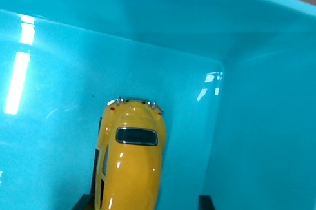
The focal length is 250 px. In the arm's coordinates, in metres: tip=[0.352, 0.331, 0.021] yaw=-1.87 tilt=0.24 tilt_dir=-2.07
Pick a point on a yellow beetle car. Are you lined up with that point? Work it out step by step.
Yellow beetle car: pixel (130, 176)
Going straight down, the gripper lands at: (146, 206)
Error right in the image ~ -0.011 m
Error up in the image ~ 0.025 m
Image right, in the arm's axes = (cos(yaw), sin(yaw)) = (cos(-1.87), sin(-1.87)) = (-0.295, -0.956)
Image up, in the arm's axes = (-sin(yaw), cos(yaw)) = (0.956, -0.295)
Move = error right * image right + error up * image up = -0.011 * (-0.295, -0.956) + 0.025 * (0.956, -0.295) = (0.027, 0.003) m
Target = tip + move = (0.352, 0.331) + (0.027, 0.003) = (0.379, 0.334) m
Distance to move = sqrt(0.027**2 + 0.003**2) = 0.027 m
Lined up (within 0.02 m)? 0.027 >= 0.02, so no
